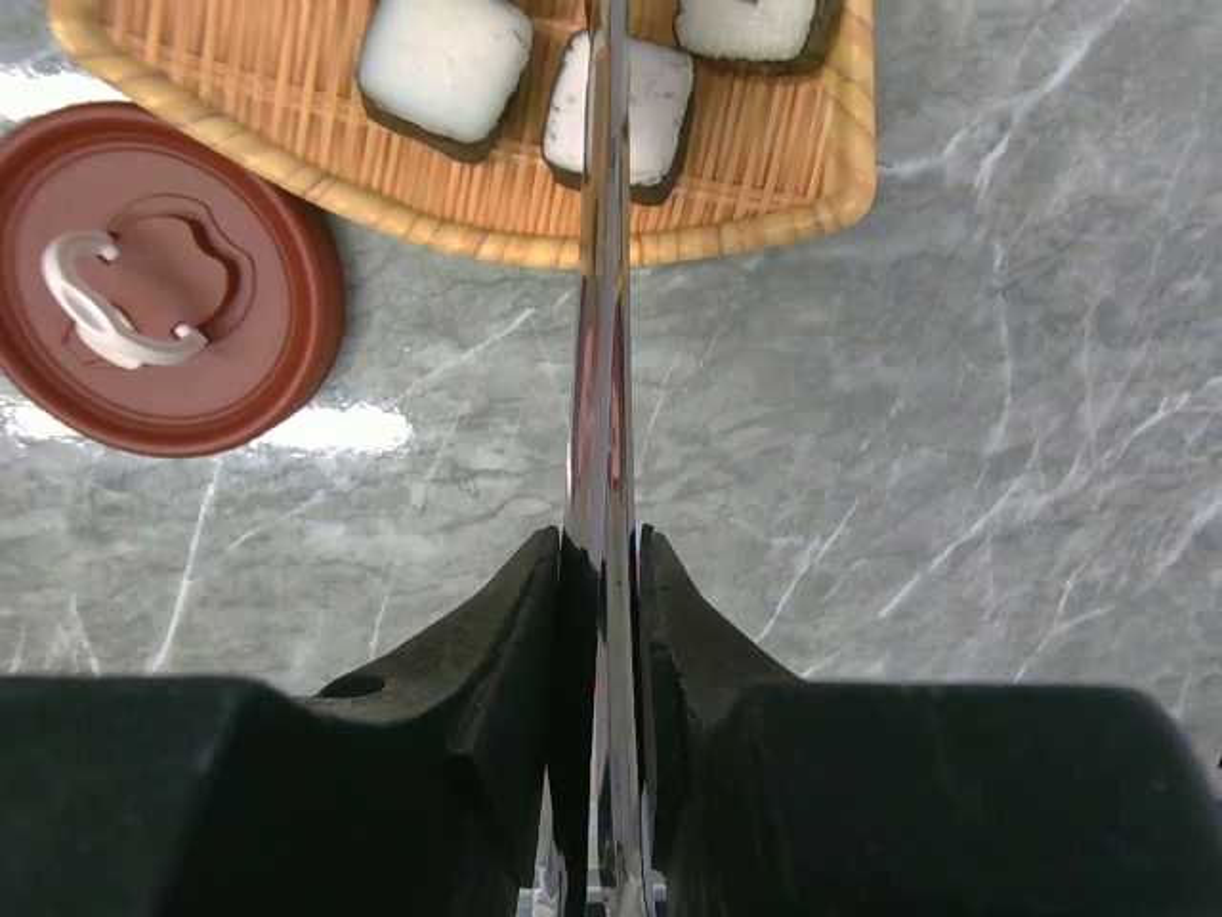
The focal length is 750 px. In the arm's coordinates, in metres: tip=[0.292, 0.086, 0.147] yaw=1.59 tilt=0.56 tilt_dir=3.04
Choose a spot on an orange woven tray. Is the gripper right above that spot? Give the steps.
Orange woven tray: pixel (249, 77)
Where the gripper would land: (588, 387)
Gap right in the image ≈ -0.097 m
Gap up in the image ≈ 0.102 m
Image right, in the arm's axes = (cos(yaw), sin(yaw)) = (cos(1.59), sin(1.59)) = (-0.019, 1.000)
Image up, in the arm's axes = (-sin(yaw), cos(yaw)) = (-1.000, -0.019)
Move = gap right · image right + gap up · image up = -0.097 · (-0.019, 1.000) + 0.102 · (-1.000, -0.019) = (-0.100, -0.099) m
Target = tip + move = (0.292, 0.086) + (-0.100, -0.099) = (0.192, -0.013) m
Distance to move = √((-0.100)² + (-0.099)²) = 0.141 m
Lined up (within 0.02 m)? 0.141 ≥ 0.02, so no
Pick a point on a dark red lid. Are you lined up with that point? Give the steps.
Dark red lid: pixel (163, 287)
Where the gripper would land: (588, 387)
Gap right in the image ≈ -0.137 m
Gap up in the image ≈ 0.041 m
Image right, in the arm's axes = (cos(yaw), sin(yaw)) = (cos(1.59), sin(1.59)) = (-0.019, 1.000)
Image up, in the arm's axes = (-sin(yaw), cos(yaw)) = (-1.000, -0.019)
Move = gap right · image right + gap up · image up = -0.137 · (-0.019, 1.000) + 0.041 · (-1.000, -0.019) = (-0.038, -0.138) m
Target = tip + move = (0.292, 0.086) + (-0.038, -0.138) = (0.254, -0.052) m
Distance to move = √((-0.038)² + (-0.138)²) = 0.143 m
Lined up (within 0.02 m)? 0.143 ≥ 0.02, so no
